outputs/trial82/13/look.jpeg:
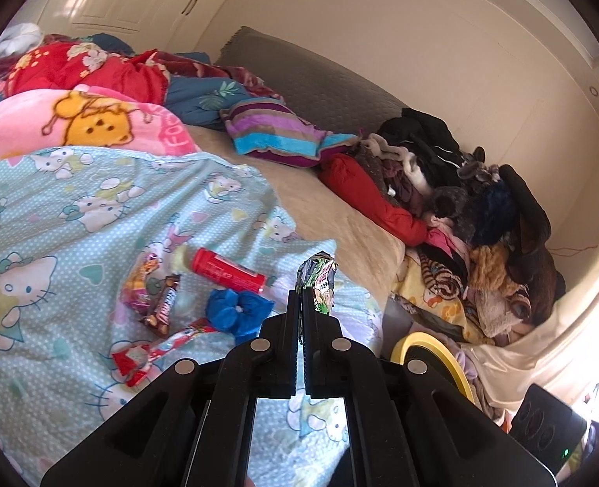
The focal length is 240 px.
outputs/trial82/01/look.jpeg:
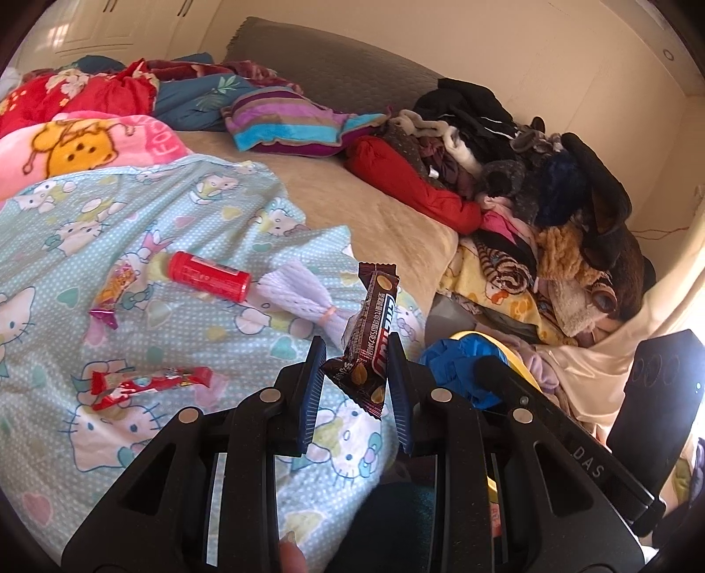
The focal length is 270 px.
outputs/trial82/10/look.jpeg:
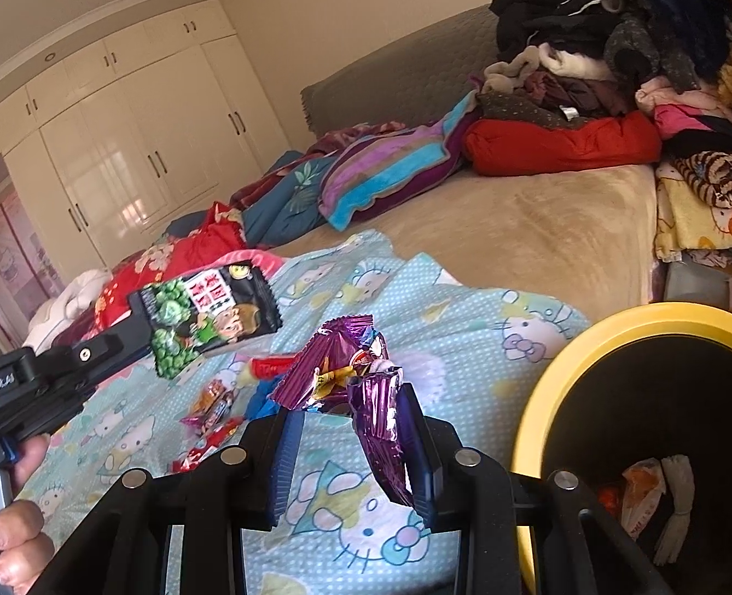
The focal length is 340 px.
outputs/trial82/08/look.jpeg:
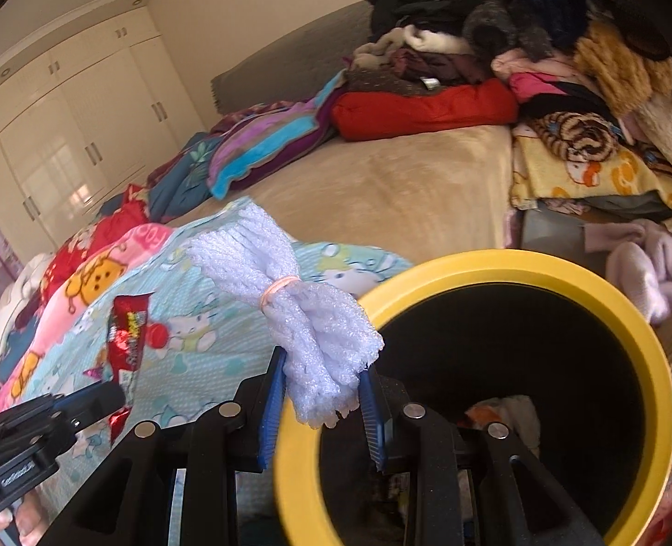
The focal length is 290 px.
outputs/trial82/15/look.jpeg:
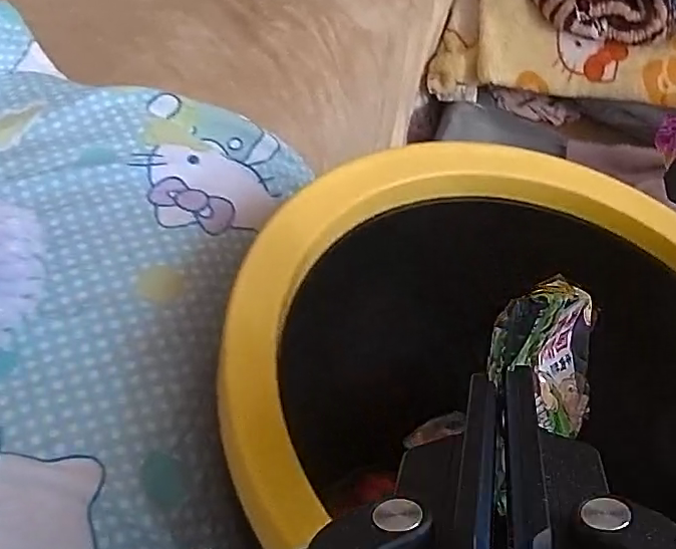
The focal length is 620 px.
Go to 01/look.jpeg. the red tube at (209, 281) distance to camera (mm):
249
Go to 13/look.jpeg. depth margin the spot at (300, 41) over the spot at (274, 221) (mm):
1051
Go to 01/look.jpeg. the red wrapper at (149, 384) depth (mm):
150
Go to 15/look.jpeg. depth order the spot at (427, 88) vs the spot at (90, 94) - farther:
spot at (427, 88)
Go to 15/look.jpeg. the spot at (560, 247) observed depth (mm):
312
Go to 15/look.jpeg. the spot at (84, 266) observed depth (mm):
233
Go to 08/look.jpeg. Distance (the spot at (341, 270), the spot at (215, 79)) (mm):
2382
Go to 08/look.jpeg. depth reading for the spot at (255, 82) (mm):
1551
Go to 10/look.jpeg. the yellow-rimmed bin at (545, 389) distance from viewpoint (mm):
201
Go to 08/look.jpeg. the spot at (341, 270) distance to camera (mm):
292
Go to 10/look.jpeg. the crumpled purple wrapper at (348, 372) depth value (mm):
108
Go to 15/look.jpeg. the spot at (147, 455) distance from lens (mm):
199
